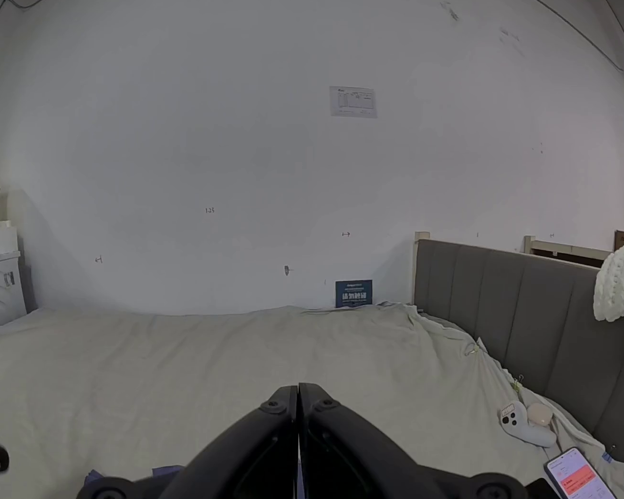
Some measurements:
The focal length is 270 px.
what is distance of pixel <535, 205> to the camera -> 1.325 m
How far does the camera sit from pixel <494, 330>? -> 0.605 m
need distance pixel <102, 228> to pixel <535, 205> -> 2.467 m
